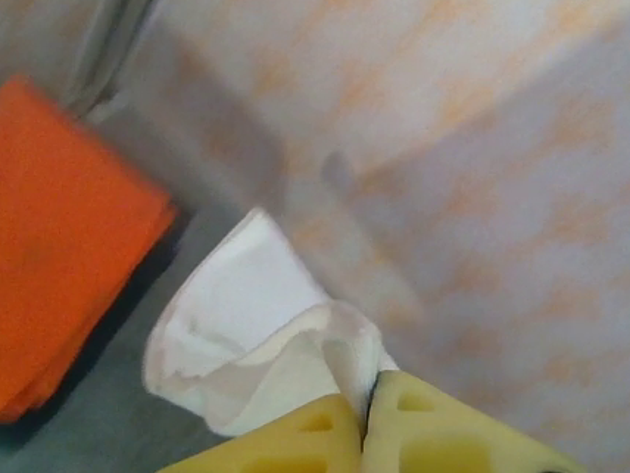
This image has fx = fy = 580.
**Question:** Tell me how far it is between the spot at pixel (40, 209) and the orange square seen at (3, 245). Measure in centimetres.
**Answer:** About 3.5 cm.

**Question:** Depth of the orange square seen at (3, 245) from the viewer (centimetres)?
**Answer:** Its depth is about 42.5 cm.

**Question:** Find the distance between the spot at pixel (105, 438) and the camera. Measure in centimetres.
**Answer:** That's 49.6 cm.

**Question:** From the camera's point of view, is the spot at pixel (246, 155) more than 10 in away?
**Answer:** Yes

